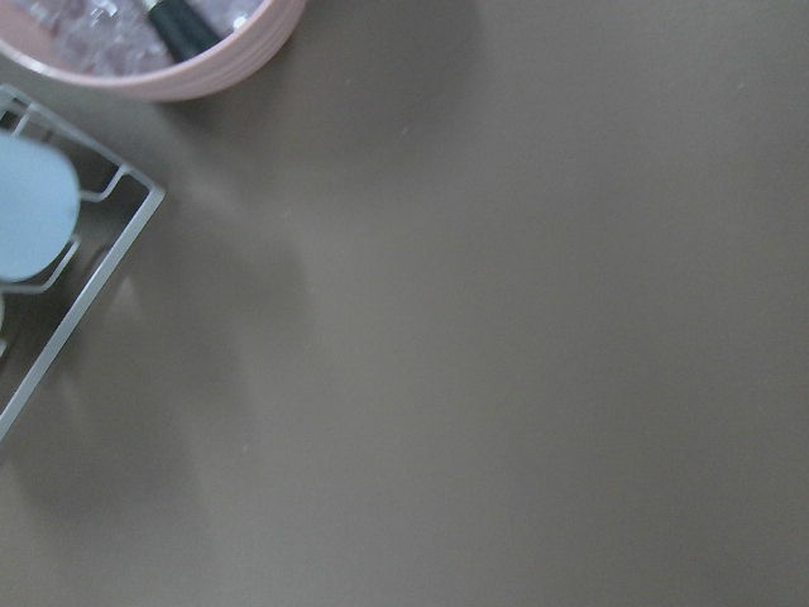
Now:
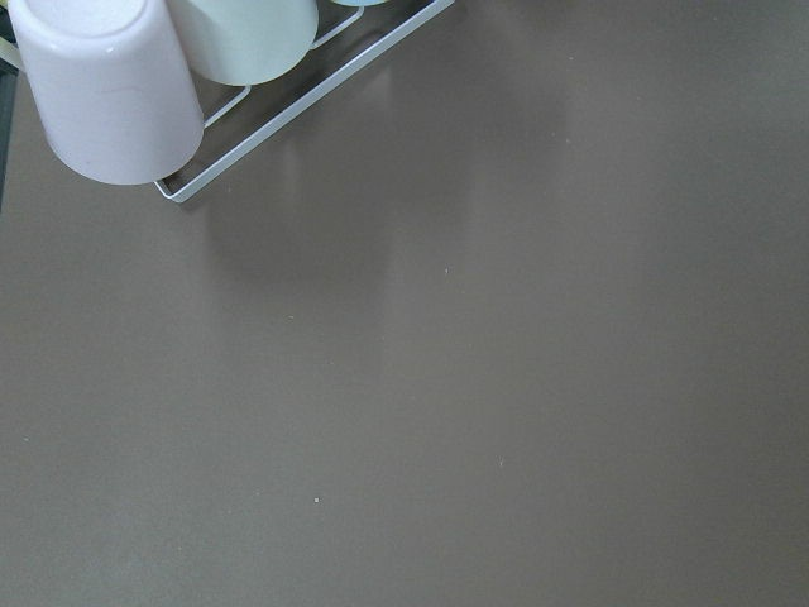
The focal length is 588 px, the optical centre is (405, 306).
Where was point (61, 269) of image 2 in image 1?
out of view
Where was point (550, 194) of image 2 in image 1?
[312, 344]
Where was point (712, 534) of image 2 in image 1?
out of view
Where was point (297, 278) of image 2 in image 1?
[110, 502]
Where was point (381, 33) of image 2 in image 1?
[106, 248]
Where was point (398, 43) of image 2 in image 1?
[129, 250]
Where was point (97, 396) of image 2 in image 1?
out of view
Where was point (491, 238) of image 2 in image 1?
[272, 404]
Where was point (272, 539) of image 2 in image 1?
out of view
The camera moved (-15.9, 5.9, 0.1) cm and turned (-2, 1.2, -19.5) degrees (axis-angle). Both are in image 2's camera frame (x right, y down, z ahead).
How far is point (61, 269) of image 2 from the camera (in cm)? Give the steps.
Match in image 1: out of view, so can't triangulate
Estimated depth ~ 38.6 cm
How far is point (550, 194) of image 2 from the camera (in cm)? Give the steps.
Match in image 1: (312, 344)
Lens distortion: small
With the camera's turn undone = (312, 344) rotated by (2, -1.2, 19.5) degrees = (296, 289)
Shift in x = 296 - 550 = -254 px
Pixels from centre = 296 - 405 = -109 px
Depth = (focal length * move right - pixels from centre * move ahead) / shift = (588 * (-15.9) - (-109) * 0.1) / (-254) = (-9349.2 - (-10.9)) / (-254) = -9338.3 / (-254) = 36.8 cm
